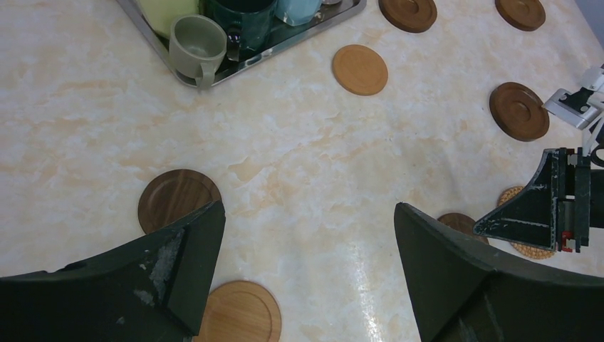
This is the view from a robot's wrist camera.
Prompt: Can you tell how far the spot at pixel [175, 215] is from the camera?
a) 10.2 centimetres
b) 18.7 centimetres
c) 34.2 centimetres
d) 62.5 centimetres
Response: c)

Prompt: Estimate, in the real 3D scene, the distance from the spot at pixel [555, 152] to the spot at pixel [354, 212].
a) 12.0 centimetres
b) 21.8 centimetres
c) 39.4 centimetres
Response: b)

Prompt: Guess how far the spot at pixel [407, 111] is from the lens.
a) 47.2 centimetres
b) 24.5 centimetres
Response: a)

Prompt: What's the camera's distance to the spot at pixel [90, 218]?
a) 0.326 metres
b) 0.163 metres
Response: a)

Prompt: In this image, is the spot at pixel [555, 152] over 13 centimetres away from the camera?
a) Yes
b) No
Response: a)

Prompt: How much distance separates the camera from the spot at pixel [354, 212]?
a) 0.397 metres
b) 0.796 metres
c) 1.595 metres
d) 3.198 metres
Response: a)

